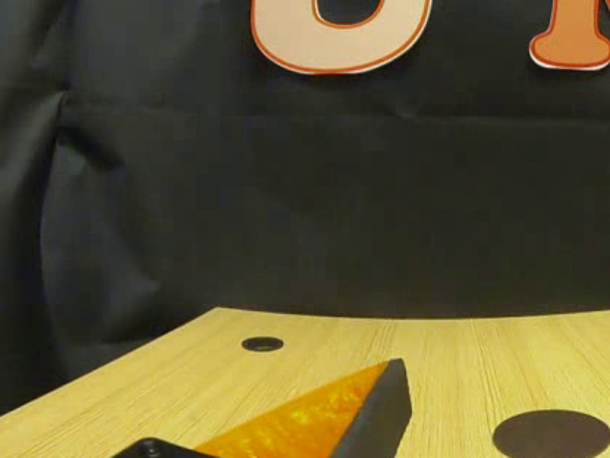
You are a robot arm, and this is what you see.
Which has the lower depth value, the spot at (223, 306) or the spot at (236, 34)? the spot at (236, 34)
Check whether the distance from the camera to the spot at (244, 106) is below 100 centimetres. yes
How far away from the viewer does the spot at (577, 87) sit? approximately 54.9 centimetres
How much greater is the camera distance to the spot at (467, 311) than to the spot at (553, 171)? approximately 9.8 centimetres
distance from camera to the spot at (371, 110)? approximately 64.5 centimetres
